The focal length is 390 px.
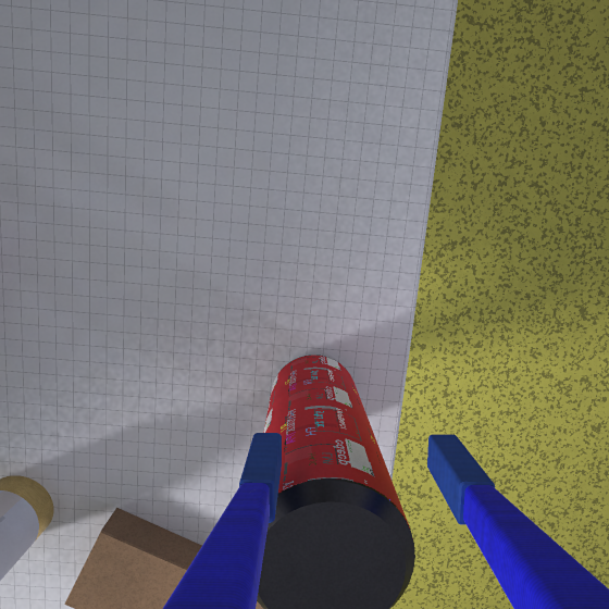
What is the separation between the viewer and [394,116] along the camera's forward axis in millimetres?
220

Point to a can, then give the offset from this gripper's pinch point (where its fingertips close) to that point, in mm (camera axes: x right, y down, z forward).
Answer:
(331, 499), offset (-8, 10, -12)

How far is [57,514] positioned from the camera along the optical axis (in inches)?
10.16

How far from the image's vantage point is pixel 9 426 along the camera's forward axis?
9.74 inches

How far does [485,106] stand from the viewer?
1072mm

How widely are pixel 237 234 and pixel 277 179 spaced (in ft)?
0.129

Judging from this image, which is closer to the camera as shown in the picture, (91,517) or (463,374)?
(91,517)

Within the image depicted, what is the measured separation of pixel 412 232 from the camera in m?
0.230

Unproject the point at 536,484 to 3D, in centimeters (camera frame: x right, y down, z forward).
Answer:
(75.9, 58.9, 126.6)

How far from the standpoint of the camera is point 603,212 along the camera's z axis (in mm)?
1124

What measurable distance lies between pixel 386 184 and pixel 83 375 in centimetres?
22.0

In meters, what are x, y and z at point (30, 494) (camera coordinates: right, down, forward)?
(-0.173, 0.120, 0.245)

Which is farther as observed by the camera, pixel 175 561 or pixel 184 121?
pixel 175 561

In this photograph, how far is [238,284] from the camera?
9.22 inches

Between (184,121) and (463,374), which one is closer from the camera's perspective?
(184,121)

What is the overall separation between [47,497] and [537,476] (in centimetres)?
143.8

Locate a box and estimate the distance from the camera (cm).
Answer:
(133, 566), 24.0 cm

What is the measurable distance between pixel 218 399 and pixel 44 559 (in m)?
0.168

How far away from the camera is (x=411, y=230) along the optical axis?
230 millimetres
